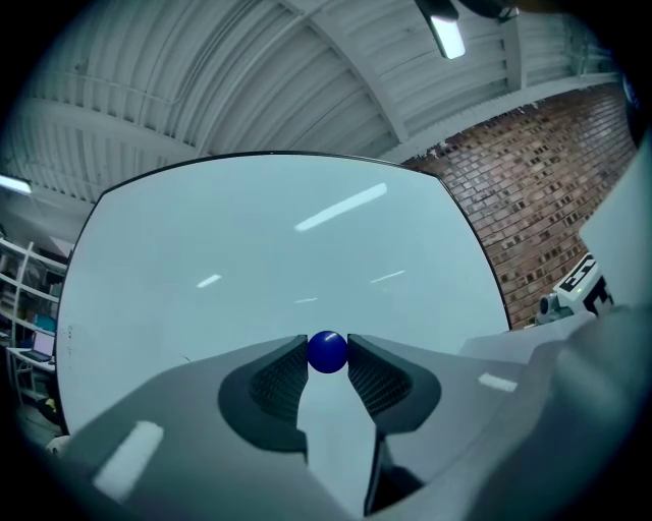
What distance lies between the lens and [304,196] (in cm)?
26.9

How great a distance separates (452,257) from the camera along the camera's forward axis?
279 millimetres

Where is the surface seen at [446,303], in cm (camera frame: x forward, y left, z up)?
(23.0, -21.8, -8.1)

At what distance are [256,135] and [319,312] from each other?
1657 millimetres

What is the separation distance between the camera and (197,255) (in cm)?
18.9

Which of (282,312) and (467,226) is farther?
(467,226)

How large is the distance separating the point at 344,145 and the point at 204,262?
5.519 ft

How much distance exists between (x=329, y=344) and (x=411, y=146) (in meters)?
1.671

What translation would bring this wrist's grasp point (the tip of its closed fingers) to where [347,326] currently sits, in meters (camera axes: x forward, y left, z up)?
(0.078, -0.021, -0.033)

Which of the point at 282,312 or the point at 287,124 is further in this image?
the point at 287,124

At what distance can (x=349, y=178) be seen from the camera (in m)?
0.316

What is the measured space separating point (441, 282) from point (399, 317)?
0.123m

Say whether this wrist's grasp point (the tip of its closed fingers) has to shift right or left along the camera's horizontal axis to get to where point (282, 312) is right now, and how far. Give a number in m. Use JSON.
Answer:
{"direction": "left", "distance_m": 0.062}

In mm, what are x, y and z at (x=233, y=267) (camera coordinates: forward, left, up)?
(194, 127, -11)

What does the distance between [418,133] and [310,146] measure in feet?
3.417

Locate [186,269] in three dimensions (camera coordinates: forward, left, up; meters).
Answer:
(0.178, 0.201, -0.014)

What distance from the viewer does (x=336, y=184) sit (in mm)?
299

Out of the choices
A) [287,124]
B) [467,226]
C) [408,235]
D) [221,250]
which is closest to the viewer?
[221,250]

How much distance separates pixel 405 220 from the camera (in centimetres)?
29.3

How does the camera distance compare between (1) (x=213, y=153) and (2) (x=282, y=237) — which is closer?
(2) (x=282, y=237)

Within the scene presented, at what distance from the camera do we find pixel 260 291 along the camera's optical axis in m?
0.188

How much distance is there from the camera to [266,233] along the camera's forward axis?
22.4 cm

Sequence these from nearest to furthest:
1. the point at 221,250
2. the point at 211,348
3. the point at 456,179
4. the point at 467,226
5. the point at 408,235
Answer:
the point at 211,348 → the point at 221,250 → the point at 408,235 → the point at 467,226 → the point at 456,179

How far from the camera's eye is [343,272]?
0.721 feet

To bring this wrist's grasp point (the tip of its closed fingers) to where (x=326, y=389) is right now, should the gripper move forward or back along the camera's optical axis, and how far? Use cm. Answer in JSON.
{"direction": "forward", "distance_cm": 4.1}

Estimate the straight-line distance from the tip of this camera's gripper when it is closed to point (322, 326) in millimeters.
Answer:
81

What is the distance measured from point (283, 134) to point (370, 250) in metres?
1.541
